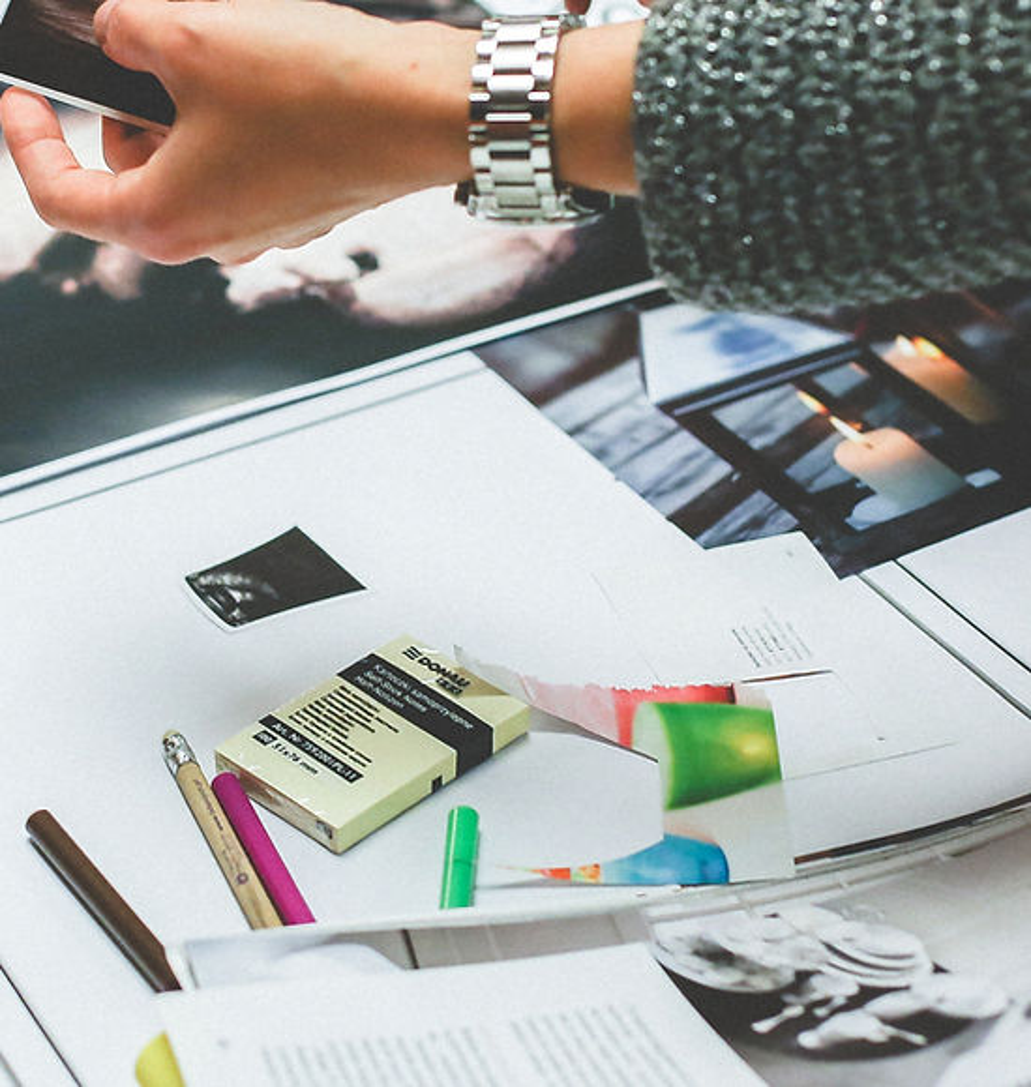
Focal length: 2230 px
Camera-to-silver wristwatch range?
a) 1.319 m b) 2.555 m c) 4.949 m d) 0.681 m
Answer:
d
Camera-to-pink marker range?
a) 0.695 m b) 0.360 m
Answer:
a
width of the pink marker?
Answer:
0.008 m.
